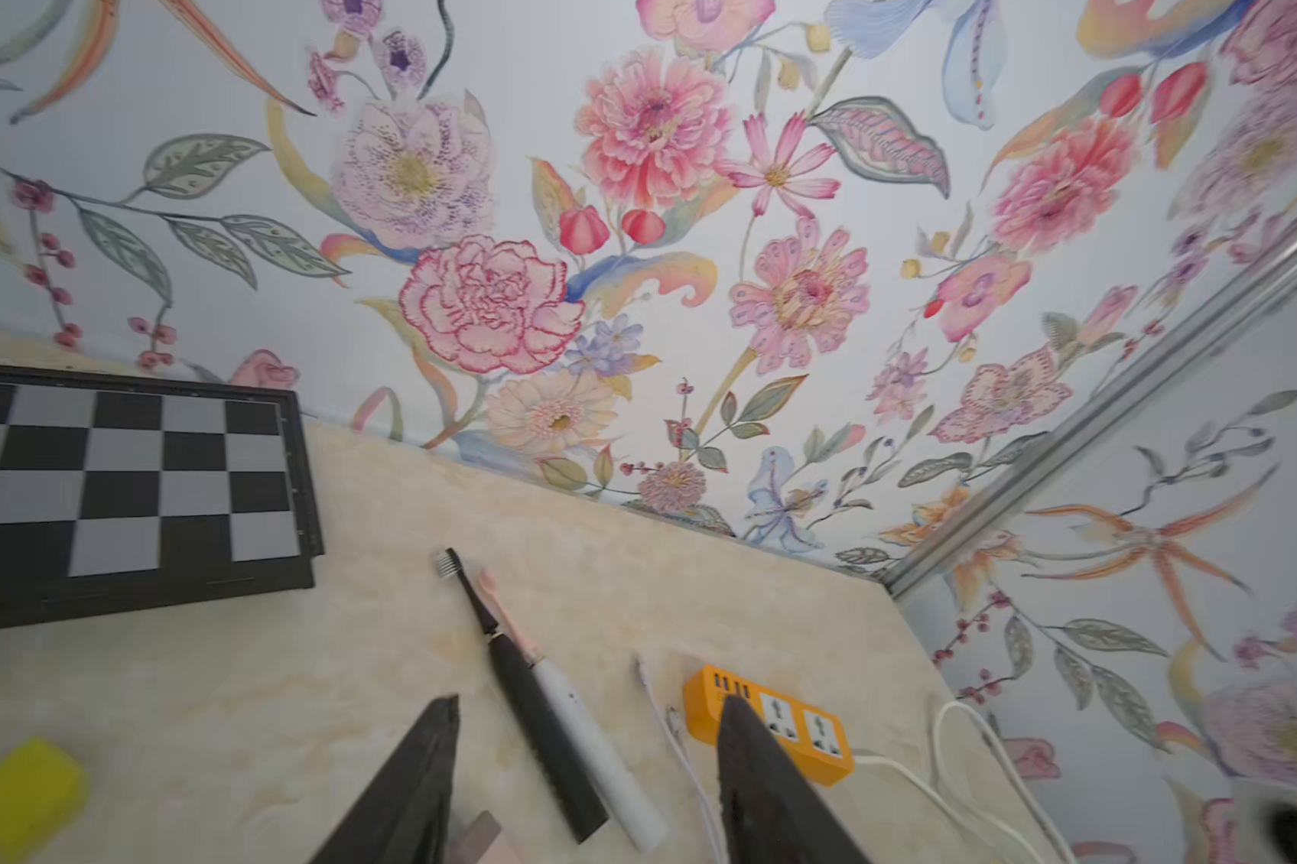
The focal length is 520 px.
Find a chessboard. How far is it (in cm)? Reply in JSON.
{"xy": [65, 494], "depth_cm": 29.3}
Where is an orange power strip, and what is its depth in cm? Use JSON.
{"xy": [809, 729], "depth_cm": 46.0}
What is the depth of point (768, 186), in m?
0.443
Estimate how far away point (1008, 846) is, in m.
0.522
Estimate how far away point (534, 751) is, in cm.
35.9
